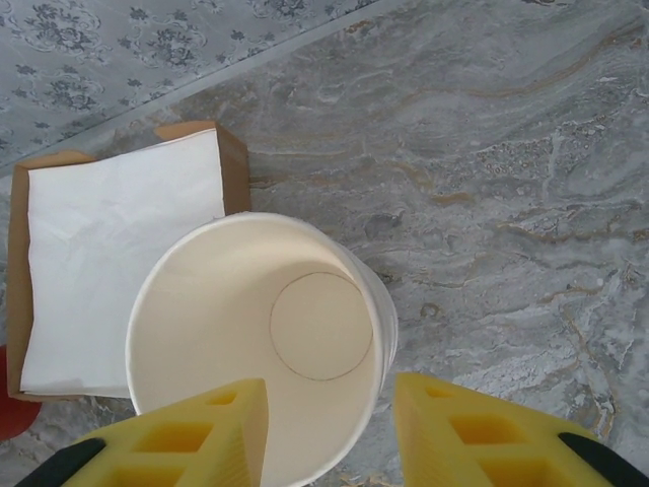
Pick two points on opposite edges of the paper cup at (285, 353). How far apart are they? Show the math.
Real size: about 8.6 cm
Edges: (149, 274), (374, 406)
Size in pixels = sqrt((374 - 149)^2 + (406 - 274)^2) = 261 px
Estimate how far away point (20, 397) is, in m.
0.33
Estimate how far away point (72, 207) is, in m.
0.36
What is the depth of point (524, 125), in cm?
31.5
